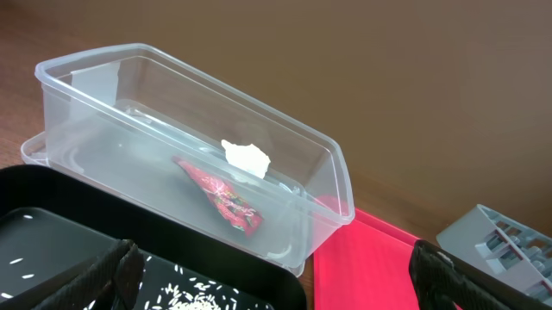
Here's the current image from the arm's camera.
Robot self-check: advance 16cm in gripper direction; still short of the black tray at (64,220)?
no
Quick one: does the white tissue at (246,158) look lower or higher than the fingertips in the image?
higher
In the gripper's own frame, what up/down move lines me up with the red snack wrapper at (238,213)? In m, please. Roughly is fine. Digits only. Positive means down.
0.10
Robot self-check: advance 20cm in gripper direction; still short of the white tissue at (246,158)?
yes
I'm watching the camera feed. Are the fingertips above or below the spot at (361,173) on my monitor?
below
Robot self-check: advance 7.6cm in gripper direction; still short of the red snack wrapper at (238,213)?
yes
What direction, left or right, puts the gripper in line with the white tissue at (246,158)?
left
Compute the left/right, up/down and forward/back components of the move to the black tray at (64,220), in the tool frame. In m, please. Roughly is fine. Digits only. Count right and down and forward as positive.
-0.19, 0.09, 0.12
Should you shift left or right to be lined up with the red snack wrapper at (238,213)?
left
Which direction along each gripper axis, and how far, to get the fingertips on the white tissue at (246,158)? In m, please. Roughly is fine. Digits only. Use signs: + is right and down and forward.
-0.04, 0.10, 0.27
